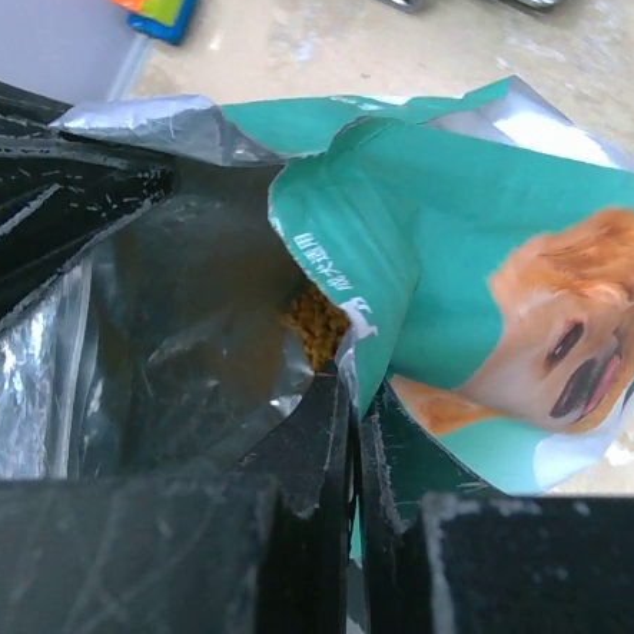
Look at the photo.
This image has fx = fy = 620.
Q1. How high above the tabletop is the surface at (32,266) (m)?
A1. 0.377

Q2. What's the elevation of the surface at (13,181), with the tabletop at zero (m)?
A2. 0.389

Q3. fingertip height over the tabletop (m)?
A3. 0.343

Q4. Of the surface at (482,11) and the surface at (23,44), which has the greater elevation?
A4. surface at (23,44)

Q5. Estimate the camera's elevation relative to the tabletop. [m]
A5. 0.477

